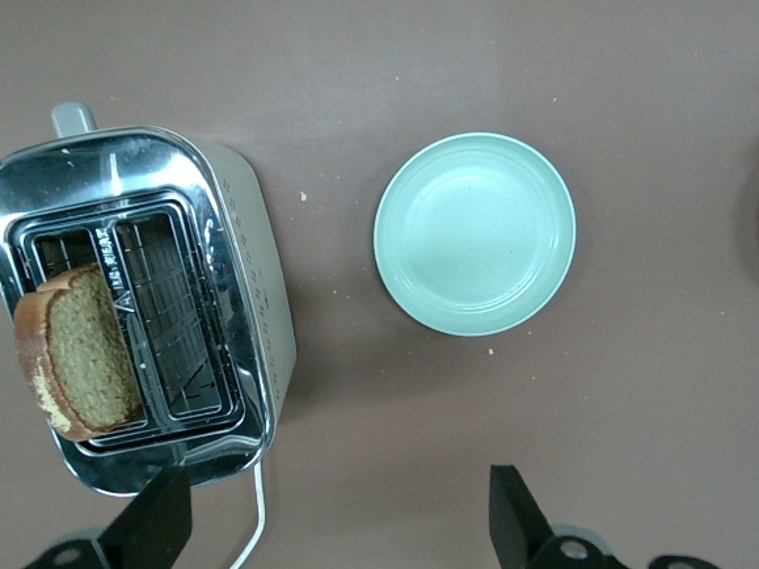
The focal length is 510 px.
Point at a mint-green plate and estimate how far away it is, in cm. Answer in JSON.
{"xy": [476, 222], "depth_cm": 51.0}
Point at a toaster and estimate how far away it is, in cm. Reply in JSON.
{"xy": [161, 206], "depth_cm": 31.7}
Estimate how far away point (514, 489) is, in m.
0.13
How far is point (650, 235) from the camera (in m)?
0.53
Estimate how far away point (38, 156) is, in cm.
30.9
